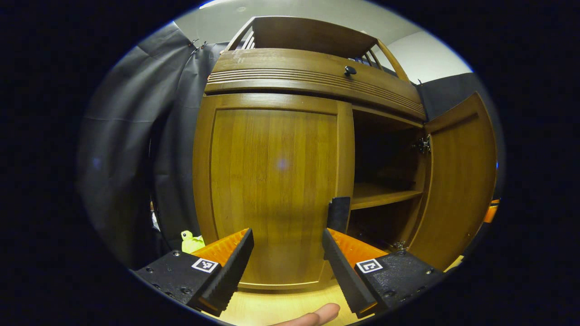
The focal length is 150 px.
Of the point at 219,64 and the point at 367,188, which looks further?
the point at 367,188

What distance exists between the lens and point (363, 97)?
223mm

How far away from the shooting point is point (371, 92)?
8.91 inches

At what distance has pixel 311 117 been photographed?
21.7cm

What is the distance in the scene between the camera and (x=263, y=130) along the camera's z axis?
0.686 ft

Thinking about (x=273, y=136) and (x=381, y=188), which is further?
(x=381, y=188)

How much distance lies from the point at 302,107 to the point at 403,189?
39.3cm

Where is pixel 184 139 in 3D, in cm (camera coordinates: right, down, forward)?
(-47.9, -13.7, 52.6)

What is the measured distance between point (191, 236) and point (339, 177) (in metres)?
0.43

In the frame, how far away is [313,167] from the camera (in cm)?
22.1

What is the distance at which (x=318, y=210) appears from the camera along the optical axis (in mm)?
224

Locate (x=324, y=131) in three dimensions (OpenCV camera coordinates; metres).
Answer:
(0.057, -0.062, 0.221)

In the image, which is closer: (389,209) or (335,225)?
(335,225)

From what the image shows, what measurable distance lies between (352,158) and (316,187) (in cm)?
8.2

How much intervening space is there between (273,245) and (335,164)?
19.1cm

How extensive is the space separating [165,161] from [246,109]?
51.8cm

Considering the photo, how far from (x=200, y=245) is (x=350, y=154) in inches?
17.64

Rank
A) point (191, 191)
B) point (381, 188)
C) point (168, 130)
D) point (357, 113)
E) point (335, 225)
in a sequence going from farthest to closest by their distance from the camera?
point (191, 191)
point (168, 130)
point (381, 188)
point (357, 113)
point (335, 225)

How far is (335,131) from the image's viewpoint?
223mm

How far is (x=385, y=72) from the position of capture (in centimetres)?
23.1

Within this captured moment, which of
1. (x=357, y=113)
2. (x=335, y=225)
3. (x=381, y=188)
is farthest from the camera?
(x=381, y=188)

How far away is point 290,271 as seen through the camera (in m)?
0.23

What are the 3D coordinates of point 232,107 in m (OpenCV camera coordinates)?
(-0.089, -0.105, 0.198)
